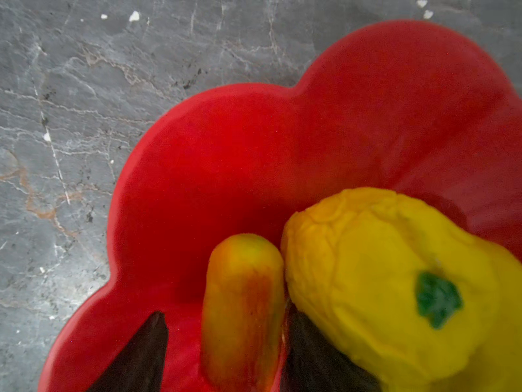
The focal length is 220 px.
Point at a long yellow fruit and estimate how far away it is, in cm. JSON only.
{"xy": [243, 300], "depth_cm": 8.3}
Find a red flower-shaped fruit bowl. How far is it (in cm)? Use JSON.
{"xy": [404, 113], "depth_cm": 9.5}
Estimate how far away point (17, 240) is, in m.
0.120
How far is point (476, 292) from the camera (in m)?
0.065
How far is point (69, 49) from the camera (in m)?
0.119
